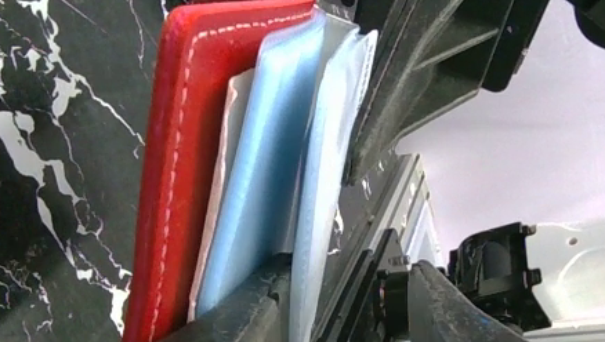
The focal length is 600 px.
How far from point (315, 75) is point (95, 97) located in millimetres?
157

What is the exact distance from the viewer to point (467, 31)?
0.630 feet

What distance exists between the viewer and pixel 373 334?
493 millimetres

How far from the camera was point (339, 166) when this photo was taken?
5.90 inches

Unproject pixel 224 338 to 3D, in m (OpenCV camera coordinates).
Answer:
(-0.012, 0.026, 0.093)

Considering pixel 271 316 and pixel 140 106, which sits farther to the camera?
pixel 140 106

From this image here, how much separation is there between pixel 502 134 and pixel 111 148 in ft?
1.87

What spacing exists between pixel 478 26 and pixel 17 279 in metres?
0.17

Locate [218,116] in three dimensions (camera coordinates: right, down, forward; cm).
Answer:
(-1.4, -0.9, 10.6)

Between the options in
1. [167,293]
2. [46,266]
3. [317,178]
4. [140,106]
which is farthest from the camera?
[140,106]

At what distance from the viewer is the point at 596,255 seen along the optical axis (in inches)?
16.58

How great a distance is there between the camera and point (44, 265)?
8.53 inches

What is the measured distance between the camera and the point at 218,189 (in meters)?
0.11

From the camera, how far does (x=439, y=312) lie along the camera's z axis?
0.338 ft

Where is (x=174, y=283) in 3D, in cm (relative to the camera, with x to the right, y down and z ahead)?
(-2.2, 1.9, 10.4)

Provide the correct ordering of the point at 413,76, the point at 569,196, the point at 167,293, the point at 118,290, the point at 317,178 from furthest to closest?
the point at 569,196 > the point at 118,290 > the point at 413,76 > the point at 317,178 > the point at 167,293

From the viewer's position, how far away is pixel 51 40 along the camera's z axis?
240mm

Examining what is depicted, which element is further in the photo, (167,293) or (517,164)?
(517,164)

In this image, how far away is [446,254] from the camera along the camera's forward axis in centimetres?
82.1

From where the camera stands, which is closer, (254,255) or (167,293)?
(167,293)

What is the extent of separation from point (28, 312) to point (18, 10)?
0.11 meters

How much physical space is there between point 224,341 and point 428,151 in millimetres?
702

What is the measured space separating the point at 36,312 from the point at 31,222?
0.03 m
